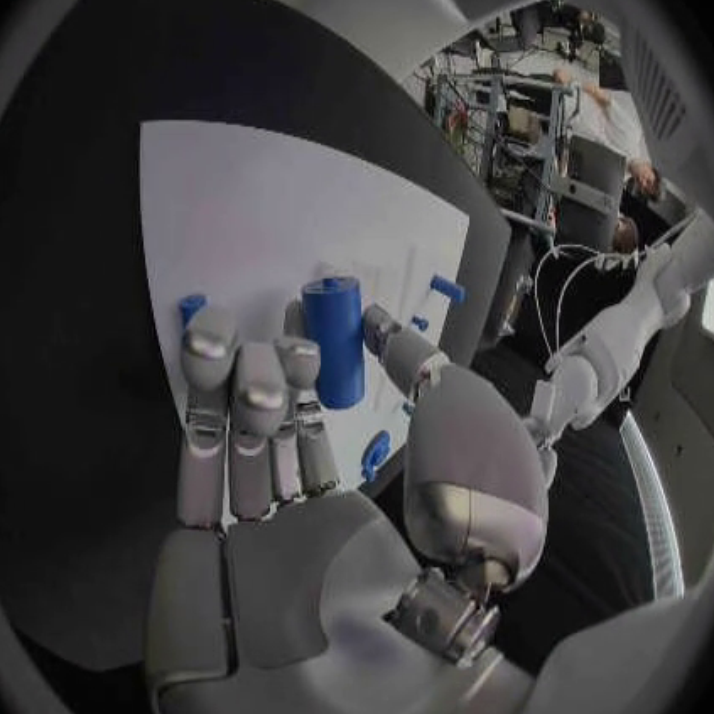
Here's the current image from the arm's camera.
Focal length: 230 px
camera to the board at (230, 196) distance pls About 0.096 m.
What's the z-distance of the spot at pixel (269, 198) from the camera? It's about 0.111 m away.
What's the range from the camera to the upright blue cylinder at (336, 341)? 0.126 m.
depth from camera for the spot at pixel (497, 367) About 2.261 m from the camera.
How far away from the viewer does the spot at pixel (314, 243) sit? 0.145 m or so.
